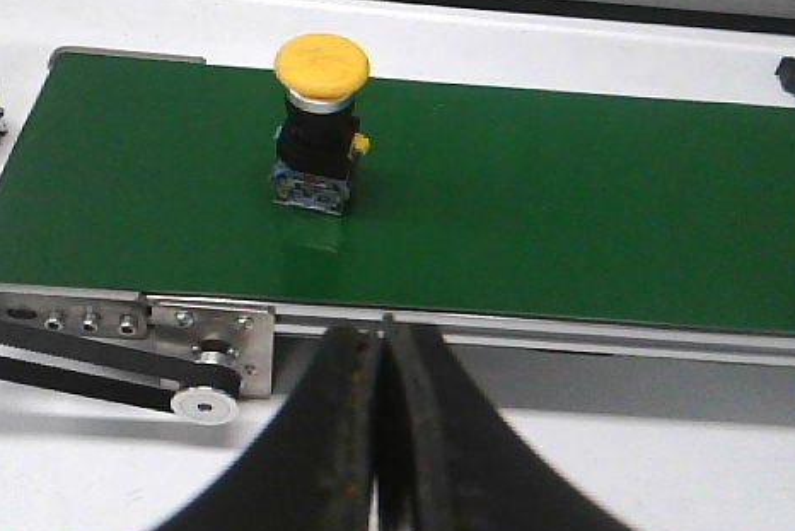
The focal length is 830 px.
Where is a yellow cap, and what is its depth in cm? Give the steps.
Position in the image: (323, 67)
Endpoints: (275, 68), (369, 68)
Apparent size = 369 - 275 = 94 px
True size ≈ 3.7 cm
Depth = focal length * true size / apparent size = 830 * 3.7 / 94 = 32.7 cm
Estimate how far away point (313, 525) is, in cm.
6.8
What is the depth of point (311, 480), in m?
0.076
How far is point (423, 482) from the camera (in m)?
0.079
